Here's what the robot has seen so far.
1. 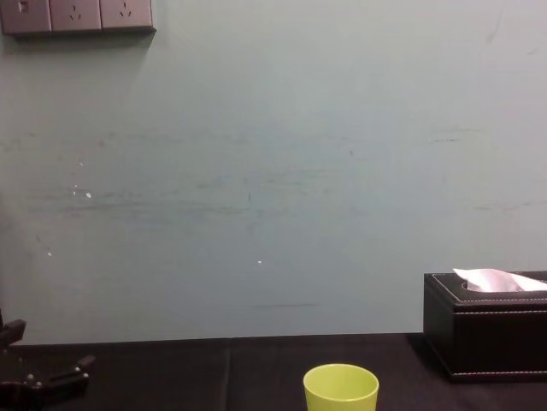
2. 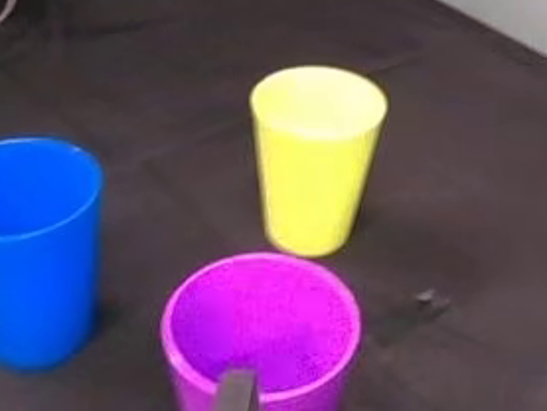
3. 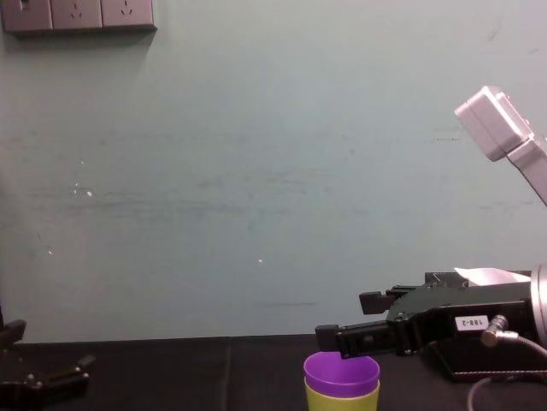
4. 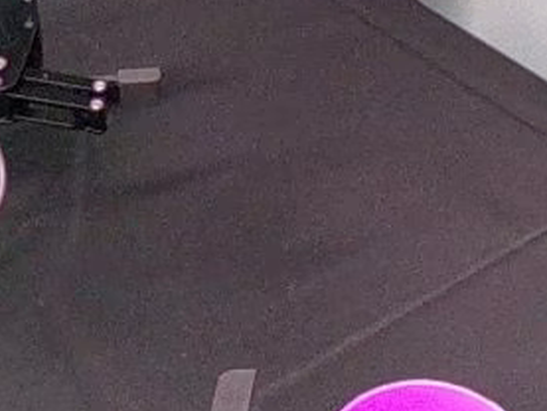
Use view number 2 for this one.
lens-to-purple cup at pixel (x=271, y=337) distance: 31 centimeters
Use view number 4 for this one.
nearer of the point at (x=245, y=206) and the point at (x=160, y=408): the point at (x=160, y=408)
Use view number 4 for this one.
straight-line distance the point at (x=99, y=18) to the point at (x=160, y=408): 36 centimeters
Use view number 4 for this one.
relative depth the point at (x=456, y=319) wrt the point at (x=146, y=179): -9 centimeters
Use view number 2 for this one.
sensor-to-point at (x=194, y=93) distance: 53 centimeters
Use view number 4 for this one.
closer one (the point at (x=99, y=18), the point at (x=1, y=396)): the point at (x=1, y=396)
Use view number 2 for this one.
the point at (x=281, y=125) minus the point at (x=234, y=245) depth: -6 centimeters
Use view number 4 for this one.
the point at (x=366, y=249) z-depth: 41 centimeters
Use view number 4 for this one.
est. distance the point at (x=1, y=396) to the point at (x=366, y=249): 18 centimeters
